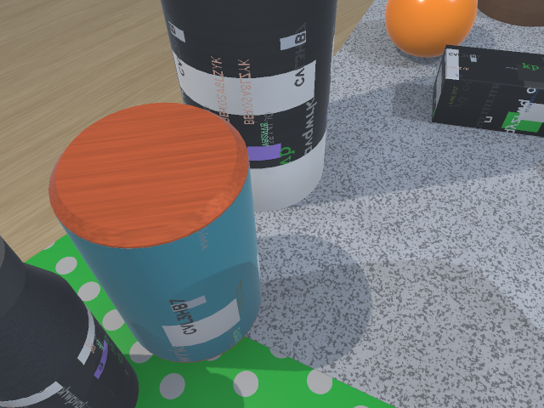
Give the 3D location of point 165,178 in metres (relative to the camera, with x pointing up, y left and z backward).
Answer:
(0.009, 0.038, -0.156)

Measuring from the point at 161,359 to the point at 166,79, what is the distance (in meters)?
1.949

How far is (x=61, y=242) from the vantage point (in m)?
0.276

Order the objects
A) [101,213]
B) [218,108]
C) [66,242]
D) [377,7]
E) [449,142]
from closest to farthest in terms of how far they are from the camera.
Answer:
[101,213]
[218,108]
[66,242]
[449,142]
[377,7]

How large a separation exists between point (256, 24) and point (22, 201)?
1.631 metres

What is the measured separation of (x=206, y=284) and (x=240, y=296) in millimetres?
31

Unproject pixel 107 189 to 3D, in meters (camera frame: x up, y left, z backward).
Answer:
(0.005, 0.057, -0.153)

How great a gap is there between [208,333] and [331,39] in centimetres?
15.6

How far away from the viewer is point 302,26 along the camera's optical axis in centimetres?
19.7

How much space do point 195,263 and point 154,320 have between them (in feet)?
0.143

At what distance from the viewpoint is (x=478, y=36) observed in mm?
414

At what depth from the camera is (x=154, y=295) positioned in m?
0.167

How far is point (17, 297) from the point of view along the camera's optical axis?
131mm

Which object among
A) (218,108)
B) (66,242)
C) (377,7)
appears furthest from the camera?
(377,7)

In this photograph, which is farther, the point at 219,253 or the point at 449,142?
the point at 449,142

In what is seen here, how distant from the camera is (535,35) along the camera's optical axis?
413 mm

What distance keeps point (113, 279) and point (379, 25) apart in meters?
0.375

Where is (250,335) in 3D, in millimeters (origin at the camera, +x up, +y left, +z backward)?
(-69, 11, -233)

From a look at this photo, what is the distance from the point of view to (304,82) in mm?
222

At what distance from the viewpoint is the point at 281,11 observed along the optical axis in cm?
18.7

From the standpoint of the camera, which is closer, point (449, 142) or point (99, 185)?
point (99, 185)

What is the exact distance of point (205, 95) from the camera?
22.5cm
